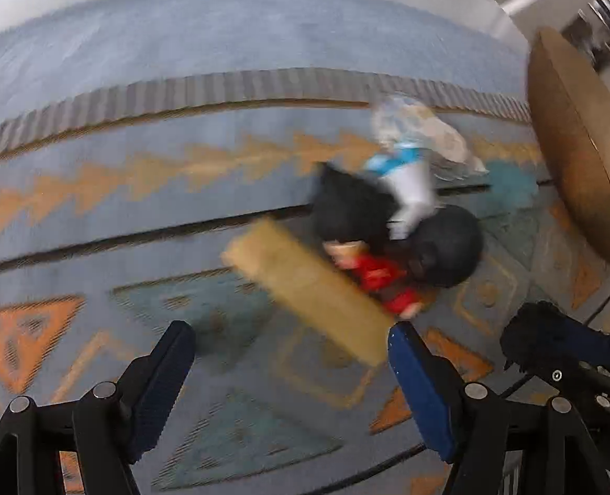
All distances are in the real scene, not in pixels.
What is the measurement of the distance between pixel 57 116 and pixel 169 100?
0.210 ft

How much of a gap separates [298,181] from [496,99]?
21.4 centimetres

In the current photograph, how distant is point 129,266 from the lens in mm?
118

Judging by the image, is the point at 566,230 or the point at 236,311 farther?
the point at 566,230

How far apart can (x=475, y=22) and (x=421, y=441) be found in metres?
0.420

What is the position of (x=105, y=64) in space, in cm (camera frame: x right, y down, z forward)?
(-11.3, -10.5, 13.5)

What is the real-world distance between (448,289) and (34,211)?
210 mm

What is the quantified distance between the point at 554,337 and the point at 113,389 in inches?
6.67

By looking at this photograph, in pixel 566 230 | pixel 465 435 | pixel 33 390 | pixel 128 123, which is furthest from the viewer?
pixel 566 230

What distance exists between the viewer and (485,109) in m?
0.214

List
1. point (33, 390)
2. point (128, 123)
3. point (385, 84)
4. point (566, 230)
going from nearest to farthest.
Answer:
point (33, 390), point (128, 123), point (385, 84), point (566, 230)

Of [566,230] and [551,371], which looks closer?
[551,371]

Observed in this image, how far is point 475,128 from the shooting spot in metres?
0.201

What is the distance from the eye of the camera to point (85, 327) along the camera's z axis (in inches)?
4.19

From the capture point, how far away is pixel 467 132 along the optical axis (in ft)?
0.644

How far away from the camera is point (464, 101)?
207 mm

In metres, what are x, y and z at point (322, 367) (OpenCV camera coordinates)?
(0.008, 0.051, 0.130)

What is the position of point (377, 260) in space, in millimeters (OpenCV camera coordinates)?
(29, 5, 126)

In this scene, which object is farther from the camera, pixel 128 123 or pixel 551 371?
pixel 128 123

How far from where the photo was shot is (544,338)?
11.3cm

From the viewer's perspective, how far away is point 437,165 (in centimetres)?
16.8

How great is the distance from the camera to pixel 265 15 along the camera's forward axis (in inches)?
6.87

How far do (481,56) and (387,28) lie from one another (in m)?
0.117
